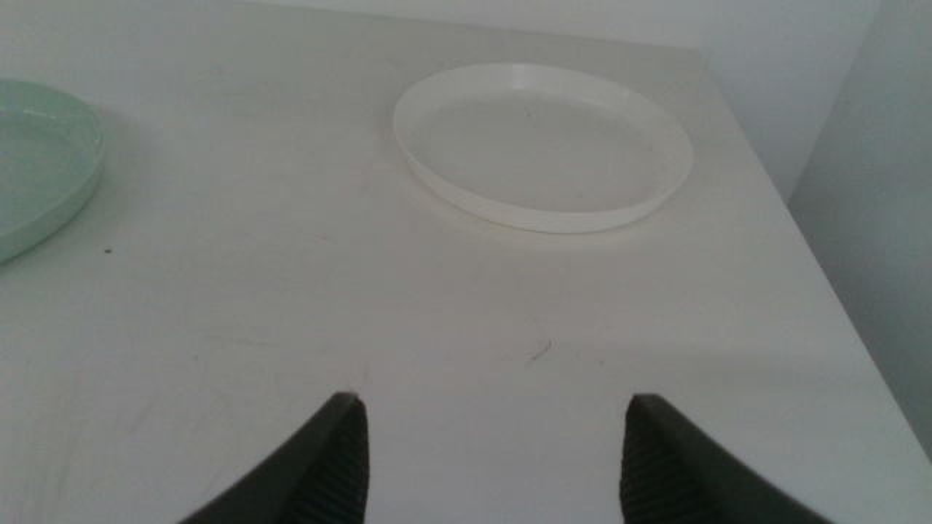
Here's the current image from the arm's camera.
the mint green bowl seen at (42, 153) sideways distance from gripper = 24.9 centimeters to the left.
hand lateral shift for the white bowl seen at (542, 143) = 4.3 centimeters to the right.
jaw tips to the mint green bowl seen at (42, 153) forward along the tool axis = 27.3 centimeters.
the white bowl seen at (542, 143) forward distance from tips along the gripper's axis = 34.1 centimeters.
